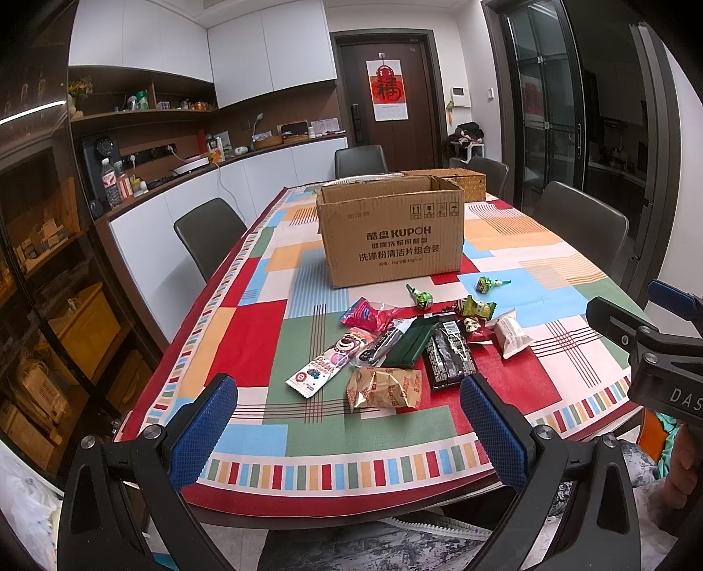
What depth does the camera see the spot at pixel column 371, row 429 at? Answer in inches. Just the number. 9.7
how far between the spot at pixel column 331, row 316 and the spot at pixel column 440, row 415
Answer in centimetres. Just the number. 22.3
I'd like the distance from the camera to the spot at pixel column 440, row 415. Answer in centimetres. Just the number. 24.6
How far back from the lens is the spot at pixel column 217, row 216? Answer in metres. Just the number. 1.014
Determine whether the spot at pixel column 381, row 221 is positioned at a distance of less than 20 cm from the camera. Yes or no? No.
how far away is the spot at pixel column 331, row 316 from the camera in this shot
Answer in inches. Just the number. 16.1
